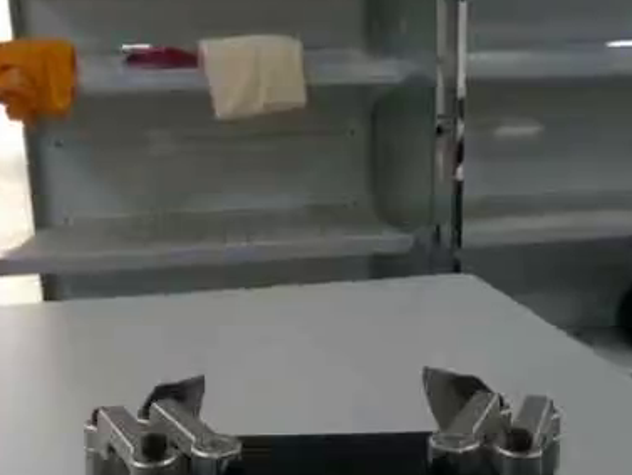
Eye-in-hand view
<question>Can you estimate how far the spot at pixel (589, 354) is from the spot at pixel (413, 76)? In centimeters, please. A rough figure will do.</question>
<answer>87 centimeters</answer>
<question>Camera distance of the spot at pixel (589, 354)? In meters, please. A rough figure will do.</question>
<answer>0.44 meters</answer>
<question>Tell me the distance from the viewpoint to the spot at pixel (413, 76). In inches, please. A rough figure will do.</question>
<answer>47 inches</answer>
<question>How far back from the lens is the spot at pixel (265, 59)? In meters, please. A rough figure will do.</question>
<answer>1.14 meters</answer>
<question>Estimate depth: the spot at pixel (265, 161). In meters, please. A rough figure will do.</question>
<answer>1.54 meters</answer>
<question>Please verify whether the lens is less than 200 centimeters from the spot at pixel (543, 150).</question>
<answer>Yes</answer>
